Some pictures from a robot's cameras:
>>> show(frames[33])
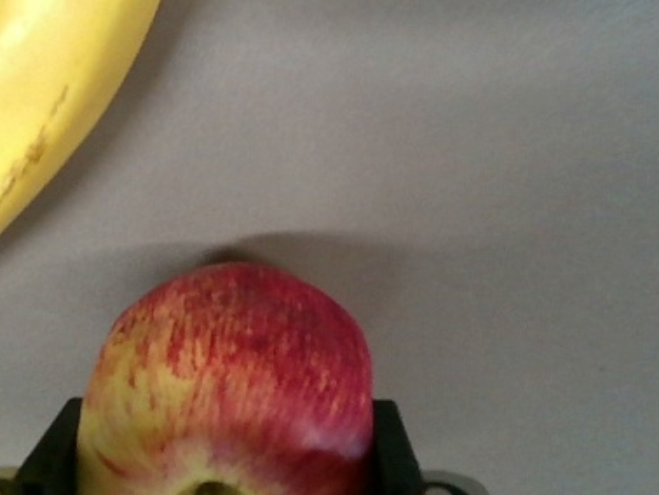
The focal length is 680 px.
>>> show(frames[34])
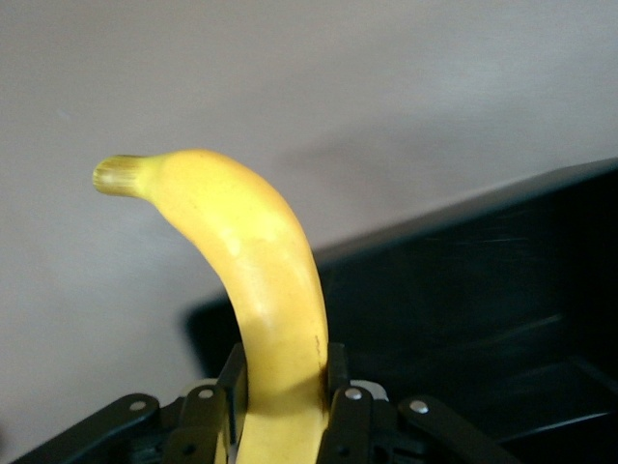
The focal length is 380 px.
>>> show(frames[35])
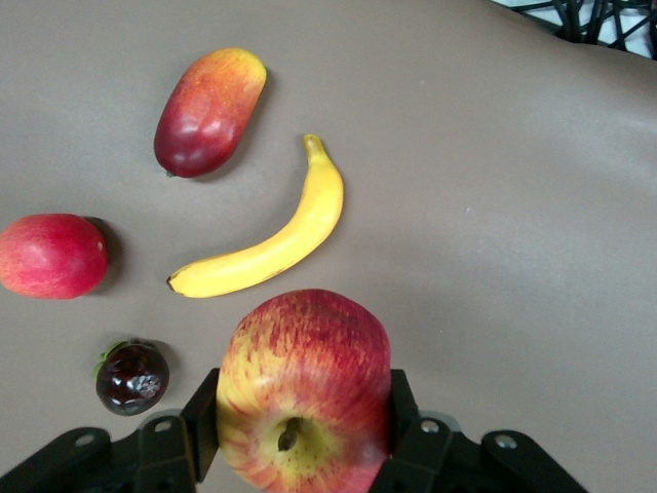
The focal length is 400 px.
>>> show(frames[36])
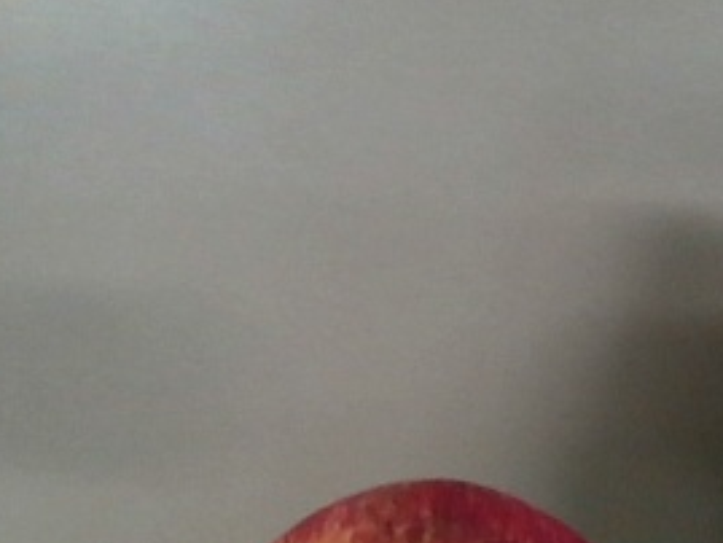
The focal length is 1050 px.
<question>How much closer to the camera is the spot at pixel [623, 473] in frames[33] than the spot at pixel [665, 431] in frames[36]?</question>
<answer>163 mm</answer>
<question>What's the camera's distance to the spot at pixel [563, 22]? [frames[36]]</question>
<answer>349 mm</answer>
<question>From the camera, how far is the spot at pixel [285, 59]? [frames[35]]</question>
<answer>366 mm</answer>
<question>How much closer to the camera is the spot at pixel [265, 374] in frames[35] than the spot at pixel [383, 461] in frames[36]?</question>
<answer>264 mm</answer>
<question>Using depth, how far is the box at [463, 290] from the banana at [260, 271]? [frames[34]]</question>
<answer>243 mm</answer>
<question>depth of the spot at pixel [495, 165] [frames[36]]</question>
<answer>362 mm</answer>
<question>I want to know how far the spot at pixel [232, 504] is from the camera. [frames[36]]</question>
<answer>402 mm</answer>
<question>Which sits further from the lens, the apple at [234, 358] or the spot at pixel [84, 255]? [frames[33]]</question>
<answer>The spot at pixel [84, 255]</answer>
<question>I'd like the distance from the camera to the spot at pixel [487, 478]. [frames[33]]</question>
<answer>212 mm</answer>
